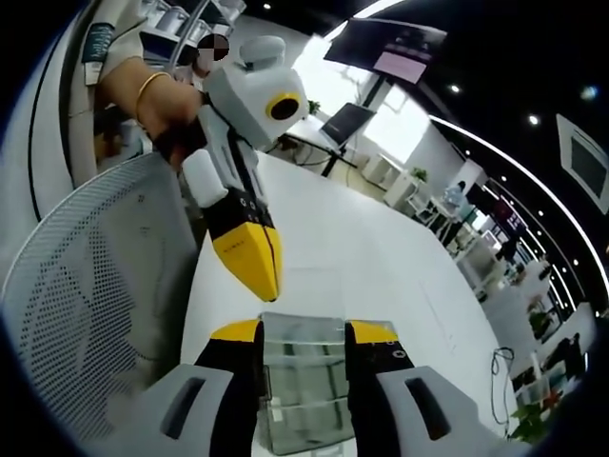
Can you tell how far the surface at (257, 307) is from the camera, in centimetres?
25.5 centimetres
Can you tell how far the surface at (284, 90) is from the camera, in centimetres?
11.6 centimetres
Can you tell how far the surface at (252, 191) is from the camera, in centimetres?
14.0 centimetres
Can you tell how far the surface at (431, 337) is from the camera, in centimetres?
35.9 centimetres
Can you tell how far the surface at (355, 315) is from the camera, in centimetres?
32.2 centimetres
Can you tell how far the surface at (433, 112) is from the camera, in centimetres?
382.4 centimetres
